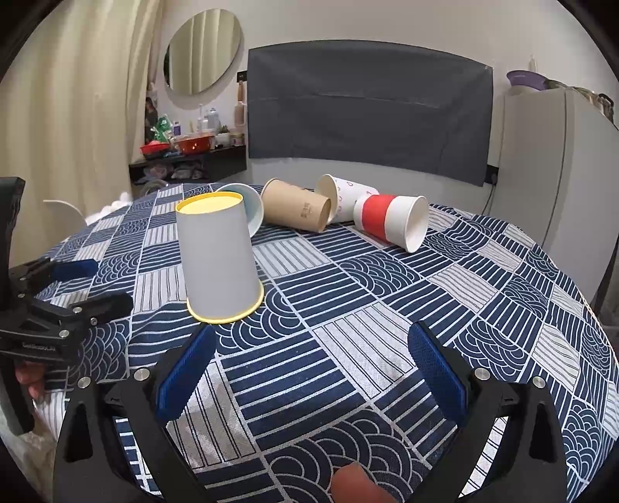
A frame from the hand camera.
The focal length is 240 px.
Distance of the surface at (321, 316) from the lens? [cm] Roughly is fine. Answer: approximately 19 centimeters
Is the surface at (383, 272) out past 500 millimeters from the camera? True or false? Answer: false
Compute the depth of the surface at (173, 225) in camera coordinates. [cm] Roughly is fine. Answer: approximately 36 centimeters
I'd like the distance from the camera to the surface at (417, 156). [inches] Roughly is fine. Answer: approximately 35 inches
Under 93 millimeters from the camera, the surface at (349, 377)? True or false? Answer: false
